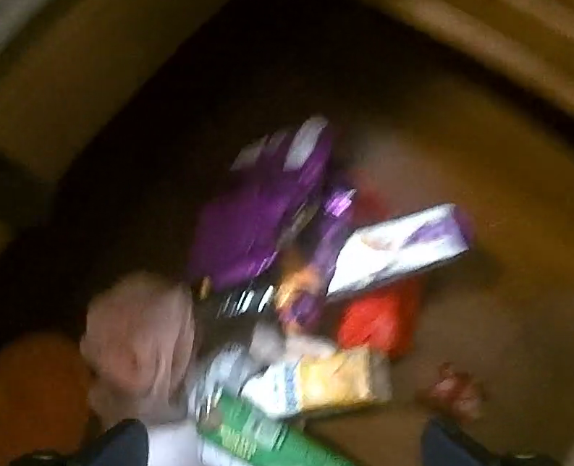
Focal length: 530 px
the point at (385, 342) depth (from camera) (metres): 0.435
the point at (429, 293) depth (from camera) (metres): 0.504
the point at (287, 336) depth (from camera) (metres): 0.430
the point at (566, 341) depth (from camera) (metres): 0.483
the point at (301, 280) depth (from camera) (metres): 0.429
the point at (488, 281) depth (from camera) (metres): 0.511
